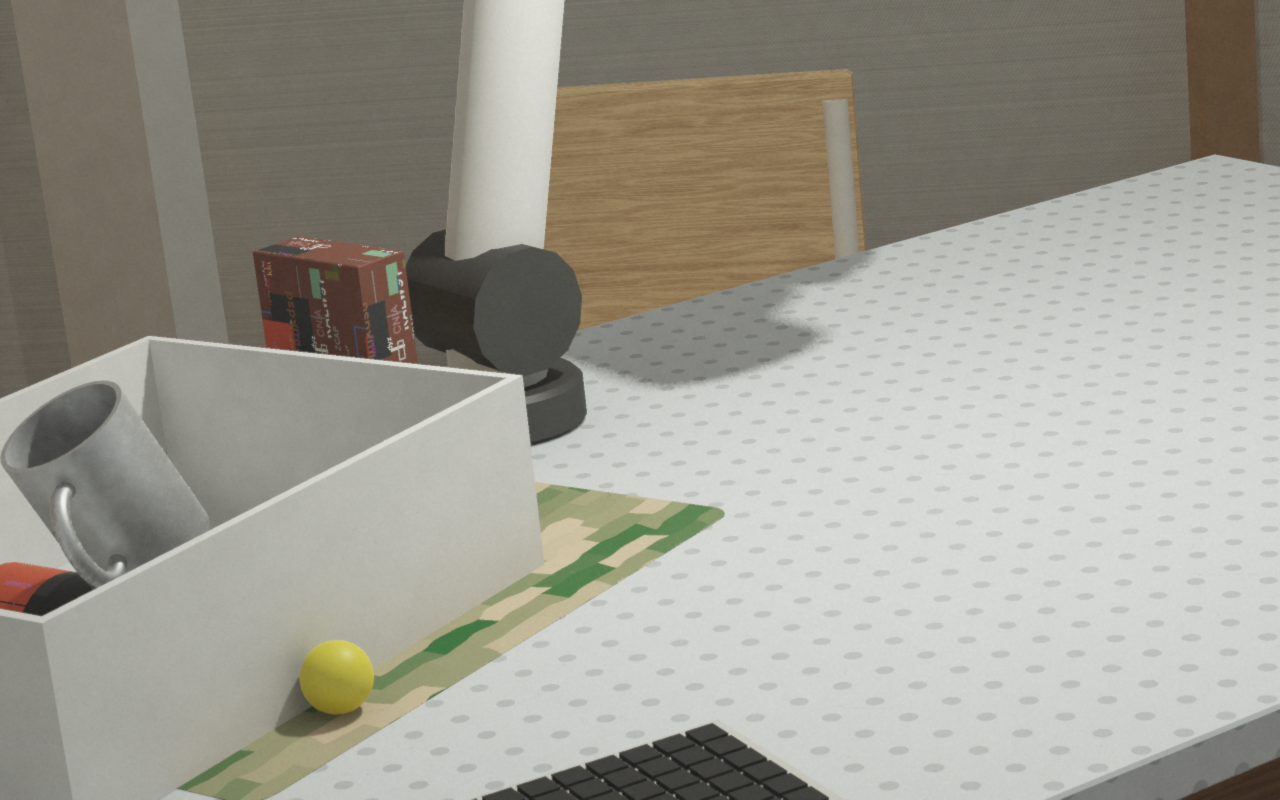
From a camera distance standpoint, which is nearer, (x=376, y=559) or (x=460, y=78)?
(x=376, y=559)

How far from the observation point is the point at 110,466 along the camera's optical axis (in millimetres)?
1510

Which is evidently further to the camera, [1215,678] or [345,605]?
[345,605]

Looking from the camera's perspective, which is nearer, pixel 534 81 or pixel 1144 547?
pixel 1144 547

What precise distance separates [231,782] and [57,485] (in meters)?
0.178

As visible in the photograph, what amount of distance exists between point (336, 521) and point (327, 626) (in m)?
0.058

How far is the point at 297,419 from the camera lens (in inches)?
71.75

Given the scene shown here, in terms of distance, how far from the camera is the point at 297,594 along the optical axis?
1564mm

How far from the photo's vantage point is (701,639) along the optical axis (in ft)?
5.311

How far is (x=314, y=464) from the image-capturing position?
182.6 cm

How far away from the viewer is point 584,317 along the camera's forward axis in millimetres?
3341

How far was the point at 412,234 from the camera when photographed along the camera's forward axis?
16.247ft

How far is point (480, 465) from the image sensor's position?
5.547 ft

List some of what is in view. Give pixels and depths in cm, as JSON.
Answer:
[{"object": "ball", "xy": [336, 677], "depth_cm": 154.6}]

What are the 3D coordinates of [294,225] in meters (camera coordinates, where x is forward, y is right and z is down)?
(4.983, -0.592, -0.299)

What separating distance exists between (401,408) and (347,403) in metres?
0.043

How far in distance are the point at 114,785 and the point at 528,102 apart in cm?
65.0

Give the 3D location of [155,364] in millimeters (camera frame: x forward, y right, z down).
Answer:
(1878, -313, -23)
